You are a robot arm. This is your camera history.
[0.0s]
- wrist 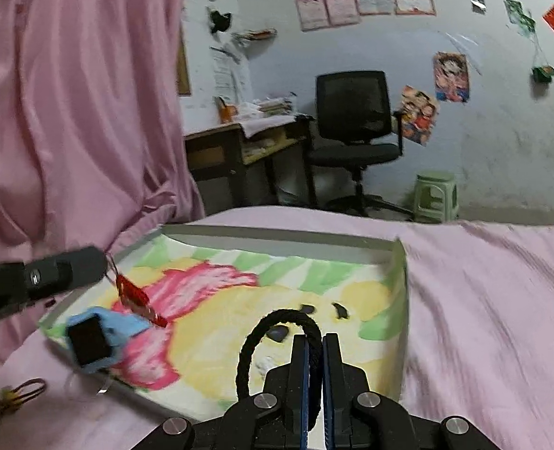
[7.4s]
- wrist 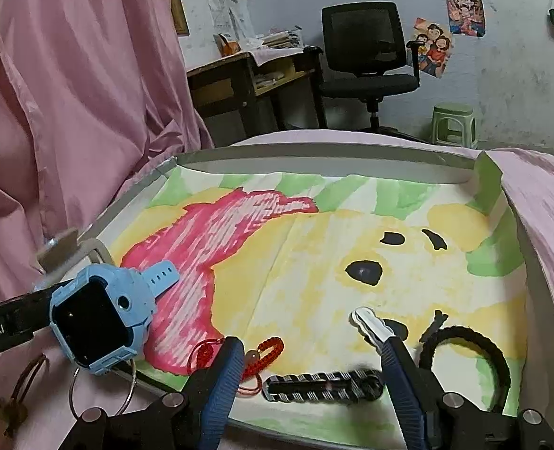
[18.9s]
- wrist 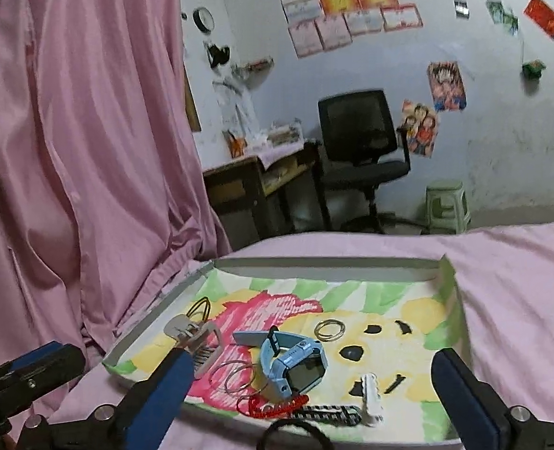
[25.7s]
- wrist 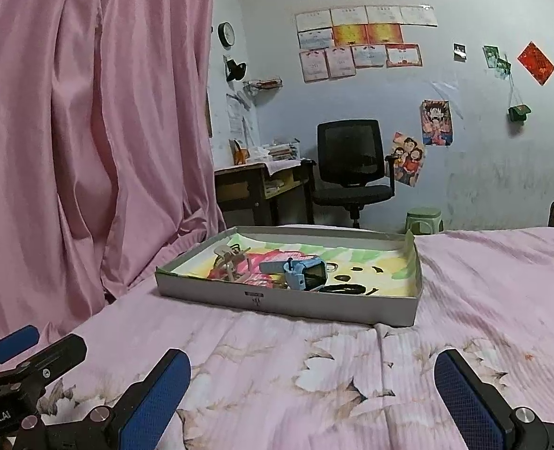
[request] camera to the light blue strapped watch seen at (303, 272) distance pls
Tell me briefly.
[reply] Looks like 34.7 cm.
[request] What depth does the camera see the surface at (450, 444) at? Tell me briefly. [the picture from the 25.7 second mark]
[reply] It's 11.2 cm away.
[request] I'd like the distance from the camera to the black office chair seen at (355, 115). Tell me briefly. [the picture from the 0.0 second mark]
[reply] Roughly 164.9 cm.
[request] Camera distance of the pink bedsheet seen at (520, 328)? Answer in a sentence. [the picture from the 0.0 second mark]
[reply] The camera is 18.0 cm from the pink bedsheet seen at (520, 328).
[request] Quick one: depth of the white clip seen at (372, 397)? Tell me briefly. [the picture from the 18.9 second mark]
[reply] It's roughly 18.4 cm from the lens.
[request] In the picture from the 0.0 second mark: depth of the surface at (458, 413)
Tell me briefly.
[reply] It's about 12.9 cm away.
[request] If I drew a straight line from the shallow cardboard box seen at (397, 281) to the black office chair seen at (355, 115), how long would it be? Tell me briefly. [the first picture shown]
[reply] I get 161.0 cm.
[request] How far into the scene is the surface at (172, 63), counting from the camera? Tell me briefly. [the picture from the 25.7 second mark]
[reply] Approximately 97.9 cm.
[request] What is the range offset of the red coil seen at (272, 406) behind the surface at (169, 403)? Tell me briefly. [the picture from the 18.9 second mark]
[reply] by 12.2 cm
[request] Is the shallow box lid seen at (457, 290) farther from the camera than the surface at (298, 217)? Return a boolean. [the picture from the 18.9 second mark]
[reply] False
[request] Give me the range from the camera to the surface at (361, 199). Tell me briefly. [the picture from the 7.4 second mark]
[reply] 24.1 cm or so.
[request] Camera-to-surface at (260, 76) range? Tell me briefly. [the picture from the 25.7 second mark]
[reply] That's 217.2 cm.
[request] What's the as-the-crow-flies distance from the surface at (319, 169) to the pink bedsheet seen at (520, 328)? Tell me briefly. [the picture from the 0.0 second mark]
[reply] I get 194.3 cm.
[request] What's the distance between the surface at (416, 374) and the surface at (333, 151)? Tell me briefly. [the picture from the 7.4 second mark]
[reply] About 23.9 cm apart.
